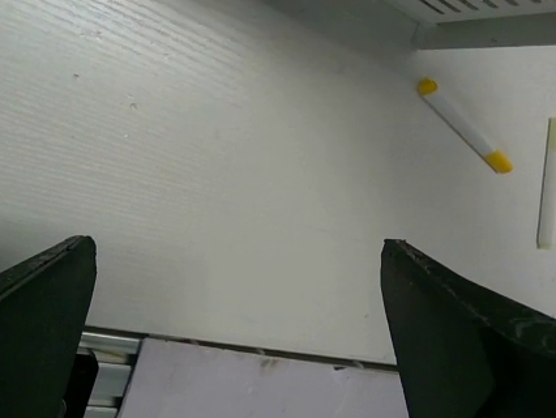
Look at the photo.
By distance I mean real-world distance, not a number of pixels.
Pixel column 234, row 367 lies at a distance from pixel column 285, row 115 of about 6.9 inches.
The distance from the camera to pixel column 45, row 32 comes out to 10.1 inches.
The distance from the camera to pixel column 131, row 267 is 12.2 inches.
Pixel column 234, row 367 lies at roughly 14.0 inches from the camera.
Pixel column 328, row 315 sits 15.4 inches from the camera.
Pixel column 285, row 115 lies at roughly 13.1 inches from the camera.
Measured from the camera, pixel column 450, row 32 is 13.5 inches away.
